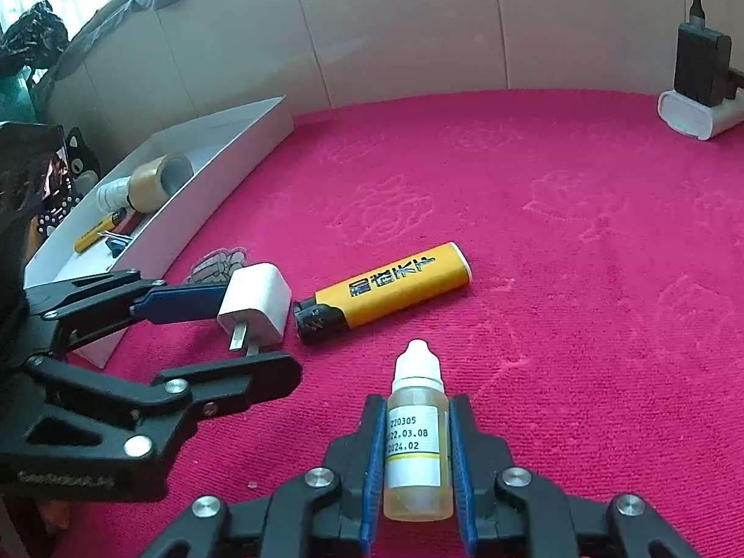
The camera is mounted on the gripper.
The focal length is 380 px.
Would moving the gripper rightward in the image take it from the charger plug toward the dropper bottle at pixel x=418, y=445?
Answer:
Yes.
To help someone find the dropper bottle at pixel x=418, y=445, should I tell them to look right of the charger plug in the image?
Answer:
Yes.
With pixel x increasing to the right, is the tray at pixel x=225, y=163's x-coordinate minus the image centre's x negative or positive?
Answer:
Negative.
